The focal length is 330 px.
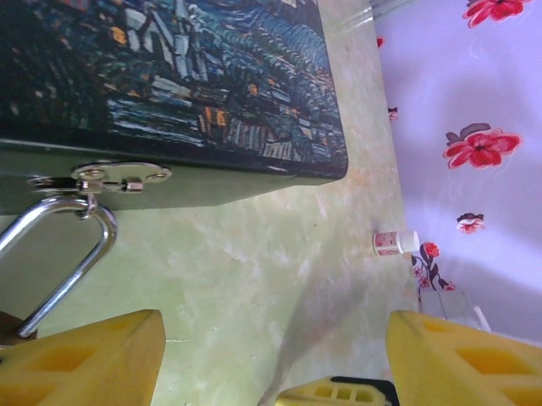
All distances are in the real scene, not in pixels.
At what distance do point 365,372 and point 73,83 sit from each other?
368 mm

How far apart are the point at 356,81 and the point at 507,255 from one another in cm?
38.8

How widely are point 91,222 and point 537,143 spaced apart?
0.674 m

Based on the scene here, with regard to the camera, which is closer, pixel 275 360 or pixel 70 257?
pixel 70 257

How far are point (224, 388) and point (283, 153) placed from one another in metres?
0.144

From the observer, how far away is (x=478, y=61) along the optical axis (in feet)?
2.020

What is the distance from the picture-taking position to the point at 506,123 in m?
0.581

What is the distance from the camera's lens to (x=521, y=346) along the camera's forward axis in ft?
0.223

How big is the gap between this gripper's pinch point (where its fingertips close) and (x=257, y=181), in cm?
4.8

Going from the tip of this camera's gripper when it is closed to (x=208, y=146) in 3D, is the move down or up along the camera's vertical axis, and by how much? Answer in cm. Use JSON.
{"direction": "up", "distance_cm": 4.5}

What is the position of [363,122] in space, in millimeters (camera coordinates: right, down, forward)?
(139, -121, 497)

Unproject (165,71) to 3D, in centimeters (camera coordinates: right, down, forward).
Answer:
(-2.6, -3.2, 8.1)

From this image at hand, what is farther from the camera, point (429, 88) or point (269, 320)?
point (429, 88)

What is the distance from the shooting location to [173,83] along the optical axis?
8.2 centimetres

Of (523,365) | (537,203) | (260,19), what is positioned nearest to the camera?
(523,365)

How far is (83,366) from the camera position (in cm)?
6.0

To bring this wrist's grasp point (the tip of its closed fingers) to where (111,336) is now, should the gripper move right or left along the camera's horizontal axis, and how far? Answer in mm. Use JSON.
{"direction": "left", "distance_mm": 36}

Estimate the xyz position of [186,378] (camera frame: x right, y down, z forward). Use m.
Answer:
(-0.043, 0.089, 0.168)

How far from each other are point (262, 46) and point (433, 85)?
0.654 m

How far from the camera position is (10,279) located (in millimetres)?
117

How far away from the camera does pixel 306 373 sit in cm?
25.5

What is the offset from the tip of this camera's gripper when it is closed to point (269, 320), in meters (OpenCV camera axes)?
(-0.002, 0.052, 0.135)

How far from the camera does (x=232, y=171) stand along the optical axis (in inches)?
3.83

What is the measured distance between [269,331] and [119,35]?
203 mm

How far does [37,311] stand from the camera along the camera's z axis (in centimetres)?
9.8

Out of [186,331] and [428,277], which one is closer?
[186,331]

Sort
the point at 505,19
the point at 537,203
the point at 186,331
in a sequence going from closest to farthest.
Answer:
the point at 186,331, the point at 537,203, the point at 505,19
